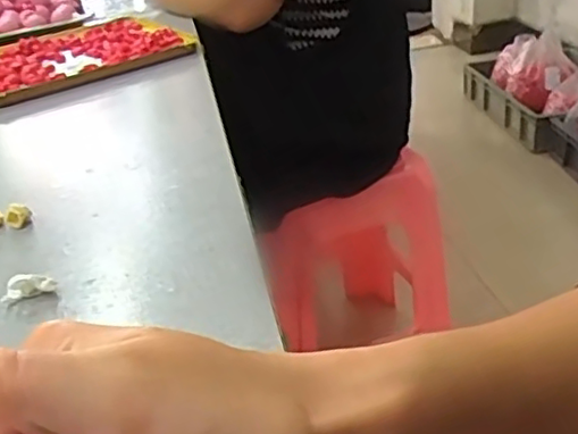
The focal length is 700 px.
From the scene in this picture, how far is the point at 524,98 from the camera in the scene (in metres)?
2.31

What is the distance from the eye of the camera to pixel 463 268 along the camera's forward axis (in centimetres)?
188.5

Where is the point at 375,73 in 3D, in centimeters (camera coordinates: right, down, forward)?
(12.4, -21.0, 104.6)

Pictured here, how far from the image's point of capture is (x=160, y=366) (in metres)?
0.16

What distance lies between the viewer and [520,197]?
6.721 ft

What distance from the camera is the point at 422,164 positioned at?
113.7 cm

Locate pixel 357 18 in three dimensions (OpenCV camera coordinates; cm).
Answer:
(9.3, -27.5, 99.2)

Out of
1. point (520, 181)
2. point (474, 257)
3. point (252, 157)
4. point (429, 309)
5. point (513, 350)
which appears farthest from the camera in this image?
point (520, 181)

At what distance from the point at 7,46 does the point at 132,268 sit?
0.54 meters

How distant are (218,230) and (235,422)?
259 millimetres

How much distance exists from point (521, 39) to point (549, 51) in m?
0.11

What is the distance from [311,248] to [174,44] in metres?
0.46

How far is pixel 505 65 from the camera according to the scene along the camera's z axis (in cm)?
241.7

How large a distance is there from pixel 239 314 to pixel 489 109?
2.30 metres

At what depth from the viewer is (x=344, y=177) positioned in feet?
3.56

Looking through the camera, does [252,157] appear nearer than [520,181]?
Yes

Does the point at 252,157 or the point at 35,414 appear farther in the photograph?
the point at 252,157

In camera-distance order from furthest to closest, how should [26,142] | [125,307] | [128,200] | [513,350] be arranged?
[26,142] → [128,200] → [125,307] → [513,350]

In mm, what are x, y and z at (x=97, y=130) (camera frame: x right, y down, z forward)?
(-158, -72, 566)

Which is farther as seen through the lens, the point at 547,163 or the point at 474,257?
the point at 547,163

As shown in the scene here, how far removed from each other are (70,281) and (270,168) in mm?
677

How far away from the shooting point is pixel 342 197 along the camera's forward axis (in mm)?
1094

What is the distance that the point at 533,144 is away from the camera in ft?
7.13
